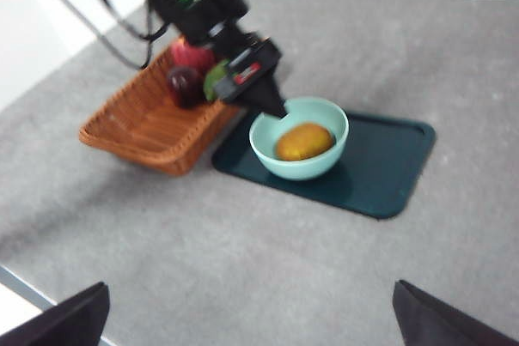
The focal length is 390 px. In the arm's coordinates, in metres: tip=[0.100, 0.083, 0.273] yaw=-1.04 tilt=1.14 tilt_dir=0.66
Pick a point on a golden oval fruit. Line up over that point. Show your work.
Golden oval fruit: at (305, 142)
Where the gripper would land: below the image
Gap right in the image ≈ 0.014 m
Gap up in the image ≈ 0.313 m
Image right, in the arm's axes = (cos(yaw), sin(yaw)) = (cos(-1.04), sin(-1.04)) = (0.506, -0.862)
Image up, in the arm's axes = (-sin(yaw), cos(yaw)) = (0.862, 0.506)
Move = gap right × image right + gap up × image up = 0.014 × (0.506, -0.862) + 0.313 × (0.862, 0.506) = (0.277, 0.146) m
New position = tip + move = (0.100, 0.083) + (0.277, 0.146) = (0.377, 0.229) m
Distance to move = √(0.277² + 0.146²) = 0.313 m
Lined up before moving (within 0.02 m)? 0.313 ≥ 0.02, so no
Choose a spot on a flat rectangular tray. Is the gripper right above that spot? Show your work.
Flat rectangular tray: at (381, 167)
Where the gripper would land: below the image
Gap right in the image ≈ 0.099 m
Gap up in the image ≈ 0.292 m
Image right, in the arm's axes = (cos(yaw), sin(yaw)) = (cos(-1.04), sin(-1.04)) = (0.506, -0.862)
Image up, in the arm's axes = (-sin(yaw), cos(yaw)) = (0.862, 0.506)
Move = gap right × image right + gap up × image up = 0.099 × (0.506, -0.862) + 0.292 × (0.862, 0.506) = (0.302, 0.062) m
New position = tip + move = (0.100, 0.083) + (0.302, 0.062) = (0.402, 0.145) m
Distance to move = √(0.302² + 0.062²) = 0.308 m
Lined up (within 0.02 m)? 0.308 ≥ 0.02, so no
